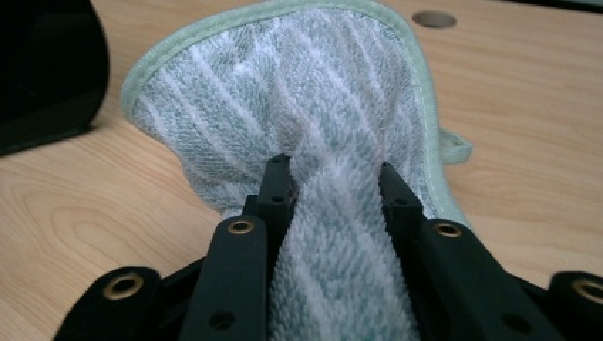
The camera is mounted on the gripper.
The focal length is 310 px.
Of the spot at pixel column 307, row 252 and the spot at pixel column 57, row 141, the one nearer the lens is the spot at pixel column 307, row 252.
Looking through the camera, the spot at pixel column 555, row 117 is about 23.4 centimeters away.
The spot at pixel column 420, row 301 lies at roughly 6.8 centimeters from the camera.
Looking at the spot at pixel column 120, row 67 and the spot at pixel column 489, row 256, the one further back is the spot at pixel column 120, row 67.
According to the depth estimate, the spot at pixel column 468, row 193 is 19.0 centimeters from the camera.
